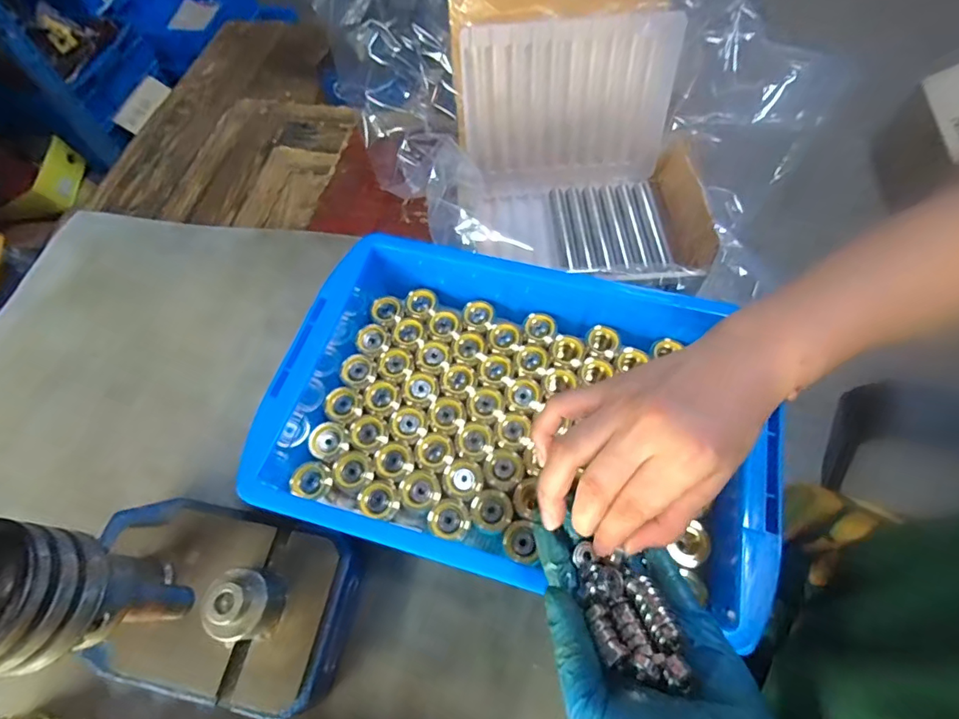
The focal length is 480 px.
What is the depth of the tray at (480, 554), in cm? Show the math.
Edge pixels: (273, 375), (783, 527)
Actual size ≈ 41.8 cm
Size in pixels = √((783 - 273)² + (527 - 375)²) = 532 px
Depth = focal length · actual size / size in pixels = 480 · 41.8 / 532 = 37.7 cm
